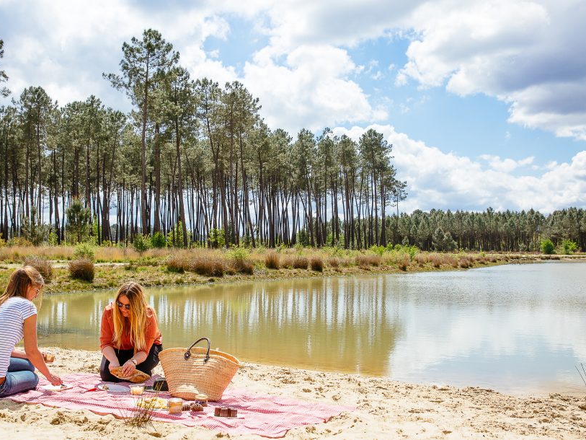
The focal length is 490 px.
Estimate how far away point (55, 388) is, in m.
5.262
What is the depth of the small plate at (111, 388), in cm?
546.5
